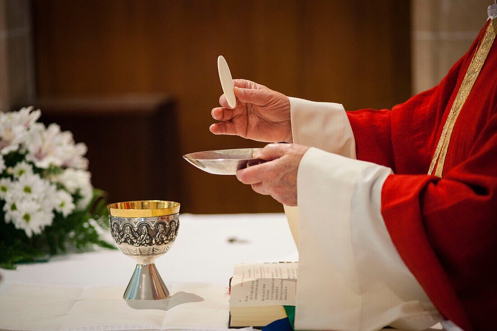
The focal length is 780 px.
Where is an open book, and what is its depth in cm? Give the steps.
Position in the image: (261, 293)
Endpoints: (229, 322), (297, 263)
Apparent size = √((297 - 229)² + (322 - 263)²) = 90 px
Physical size ≈ 14.7 cm
Distance from the camera = focal length · physical size / apparent size = 780 · 14.7 / 90 = 127.4 cm
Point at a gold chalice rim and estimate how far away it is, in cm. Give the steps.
Position in the image: (143, 208)
Endpoints: (108, 209), (179, 207)
Apparent size = √((179 - 108)² + (209 - 207)²) = 71 px
Physical size ≈ 12.1 cm
Distance from the camera = focal length · physical size / apparent size = 780 · 12.1 / 71 = 132.9 cm
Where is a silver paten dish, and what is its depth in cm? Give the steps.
Position in the image: (223, 160)
Endpoints: (185, 159), (263, 160)
Apparent size = √((263 - 185)² + (160 - 159)²) = 78 px
Physical size ≈ 13.0 cm
Distance from the camera = focal length · physical size / apparent size = 780 · 13.0 / 78 = 130.0 cm
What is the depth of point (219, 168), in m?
1.285
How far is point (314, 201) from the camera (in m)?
1.229
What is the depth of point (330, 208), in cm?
122.0
